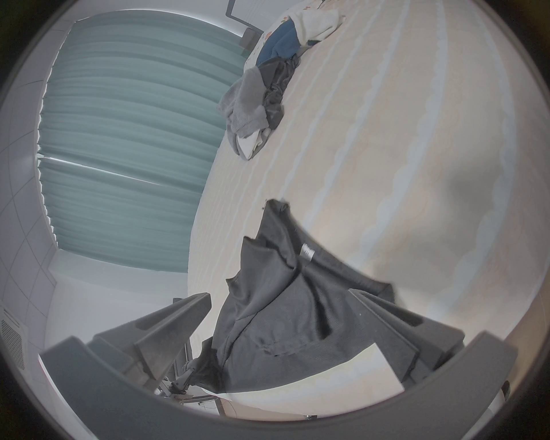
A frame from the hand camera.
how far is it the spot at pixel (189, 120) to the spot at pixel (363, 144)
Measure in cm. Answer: roughly 160.1 centimeters
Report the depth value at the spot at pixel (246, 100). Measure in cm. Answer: roughly 27.3 centimeters
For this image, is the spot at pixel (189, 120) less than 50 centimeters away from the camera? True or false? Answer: false
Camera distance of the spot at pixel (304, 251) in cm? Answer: roughly 17.1 centimeters
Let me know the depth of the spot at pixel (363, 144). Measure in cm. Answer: roughly 13.0 centimeters
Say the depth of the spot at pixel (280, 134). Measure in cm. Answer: roughly 28.0 centimeters
